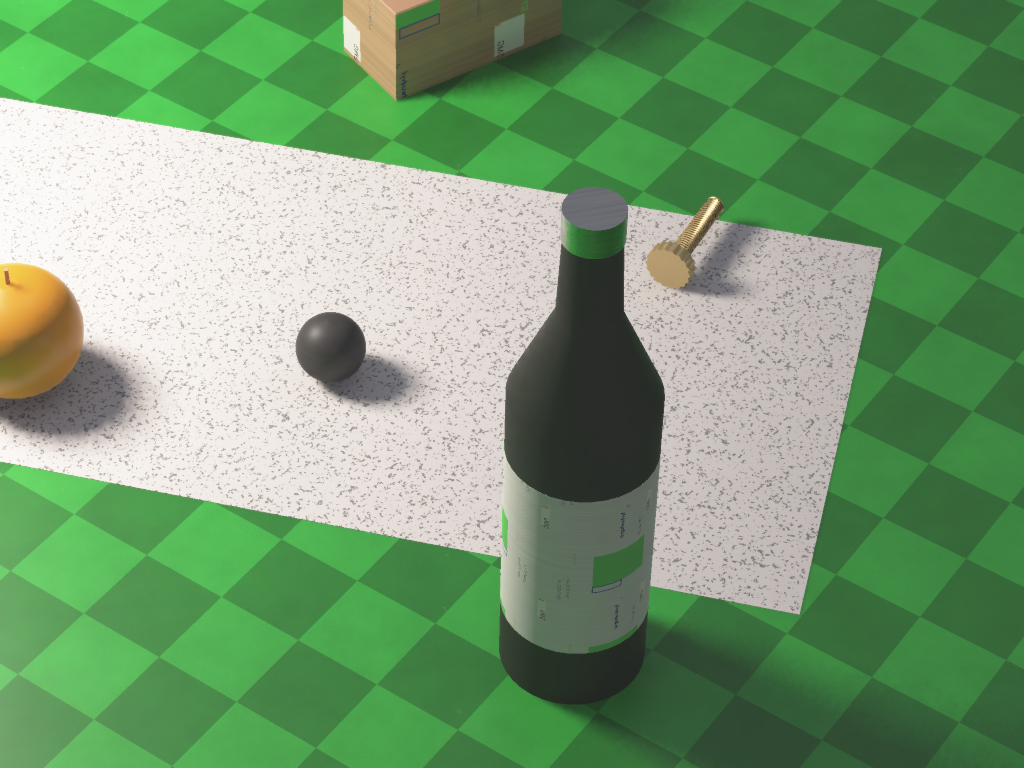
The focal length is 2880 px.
Which object lies further away from the lens, the ball at column 330, row 347 or the bottle at column 580, row 475? Tell me briefly. Answer: The ball is the farther one.
What is the distance between the bolt at column 677, row 255 and the bottle at column 580, row 475, measured point to point? Tell me briefly. Answer: About 1.2ft.
How far does the camera sit from the bolt at column 677, row 255? Tell me briefly. Answer: About 5.5ft from the camera.
Distance, point column 464, row 695 to the ball at column 330, row 347? Tell me briefly. Answer: Estimated: 0.8ft.
Tell me how far into the scene point column 683, row 450 sits, measured from the camera. Tell me briefly. Answer: The camera is 5.3ft from point column 683, row 450.
quick q: point column 202, row 725 under 10ft from the cam? (yes/no) Answer: yes
Point column 390, row 489 — depth? Tell me briefly. Answer: 5.2ft from the camera.
